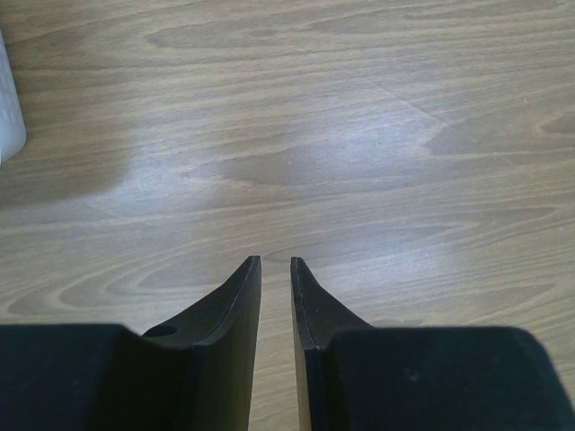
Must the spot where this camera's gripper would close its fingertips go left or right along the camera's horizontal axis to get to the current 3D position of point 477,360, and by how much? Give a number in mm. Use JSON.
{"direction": "right", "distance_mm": 23}

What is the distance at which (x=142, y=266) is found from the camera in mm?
263

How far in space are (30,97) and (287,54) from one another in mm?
177

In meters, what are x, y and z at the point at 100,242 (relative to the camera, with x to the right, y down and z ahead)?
(-0.138, 0.017, 0.255)

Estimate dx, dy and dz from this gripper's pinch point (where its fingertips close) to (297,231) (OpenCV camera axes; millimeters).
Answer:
(13, -10, 128)

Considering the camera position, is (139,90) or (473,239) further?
(473,239)

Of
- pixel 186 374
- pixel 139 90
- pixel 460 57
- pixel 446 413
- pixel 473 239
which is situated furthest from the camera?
pixel 473 239

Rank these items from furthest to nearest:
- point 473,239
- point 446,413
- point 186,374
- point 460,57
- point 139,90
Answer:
point 473,239
point 460,57
point 139,90
point 186,374
point 446,413

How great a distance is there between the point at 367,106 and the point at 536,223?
0.189m

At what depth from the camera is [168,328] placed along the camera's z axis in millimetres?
74

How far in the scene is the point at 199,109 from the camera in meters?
0.250

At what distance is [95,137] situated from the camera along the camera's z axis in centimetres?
24.2

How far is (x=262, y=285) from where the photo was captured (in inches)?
11.03

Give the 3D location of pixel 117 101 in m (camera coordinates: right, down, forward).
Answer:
(-0.119, -0.081, 0.241)

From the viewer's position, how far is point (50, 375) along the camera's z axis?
0.101 feet

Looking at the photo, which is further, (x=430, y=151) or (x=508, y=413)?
(x=430, y=151)

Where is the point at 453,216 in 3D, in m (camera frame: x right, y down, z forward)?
(0.138, -0.002, 0.296)

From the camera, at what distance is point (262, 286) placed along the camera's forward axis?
280mm

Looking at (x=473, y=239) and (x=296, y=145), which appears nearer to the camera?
(x=296, y=145)

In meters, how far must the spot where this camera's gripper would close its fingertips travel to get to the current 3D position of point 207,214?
0.129

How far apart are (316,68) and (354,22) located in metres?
0.044

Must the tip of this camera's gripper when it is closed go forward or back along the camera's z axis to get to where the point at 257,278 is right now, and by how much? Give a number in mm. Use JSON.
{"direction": "back", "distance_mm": 21}

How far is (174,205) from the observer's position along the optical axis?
25.9cm

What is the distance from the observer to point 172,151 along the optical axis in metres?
0.252

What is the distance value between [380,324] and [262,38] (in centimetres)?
24.6

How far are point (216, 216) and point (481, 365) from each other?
245 mm

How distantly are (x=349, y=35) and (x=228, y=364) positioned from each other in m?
0.255
